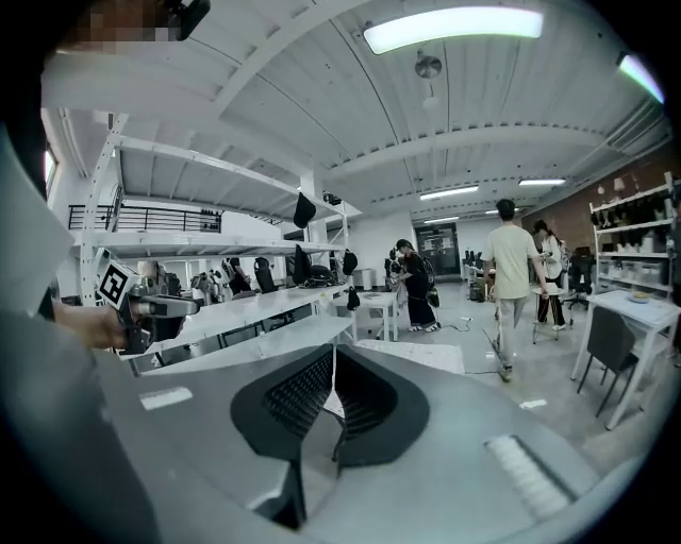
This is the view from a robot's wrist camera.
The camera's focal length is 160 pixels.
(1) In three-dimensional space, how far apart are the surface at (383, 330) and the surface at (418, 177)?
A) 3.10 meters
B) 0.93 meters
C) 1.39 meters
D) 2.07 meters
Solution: A)
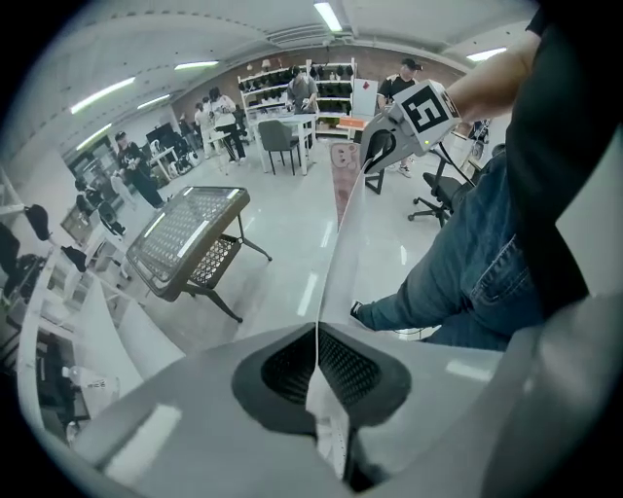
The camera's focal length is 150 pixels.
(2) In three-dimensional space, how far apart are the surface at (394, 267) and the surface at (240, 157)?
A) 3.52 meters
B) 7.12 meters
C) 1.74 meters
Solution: A)
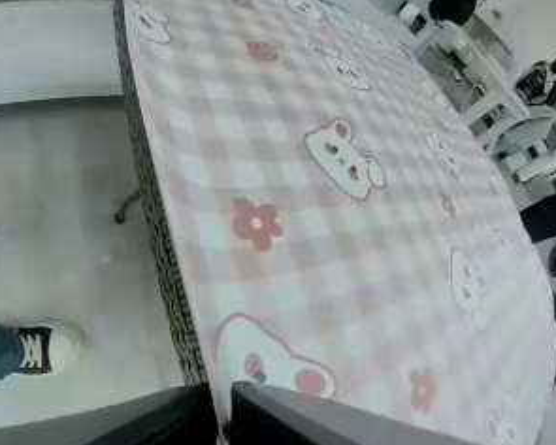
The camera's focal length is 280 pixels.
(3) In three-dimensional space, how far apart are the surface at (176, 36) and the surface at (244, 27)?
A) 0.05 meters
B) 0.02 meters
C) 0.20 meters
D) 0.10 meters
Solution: D)
